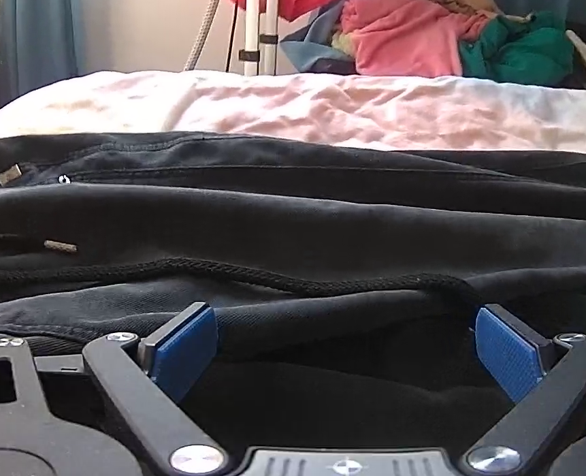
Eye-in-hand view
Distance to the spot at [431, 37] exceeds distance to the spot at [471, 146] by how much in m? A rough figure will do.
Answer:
0.8
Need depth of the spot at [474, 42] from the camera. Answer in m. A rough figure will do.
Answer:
1.2
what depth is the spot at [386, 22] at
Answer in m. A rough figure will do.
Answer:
1.3
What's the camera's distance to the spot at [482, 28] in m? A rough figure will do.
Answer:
1.2
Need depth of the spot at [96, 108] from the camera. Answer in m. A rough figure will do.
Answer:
0.5
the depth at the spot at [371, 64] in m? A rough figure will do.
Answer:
1.3
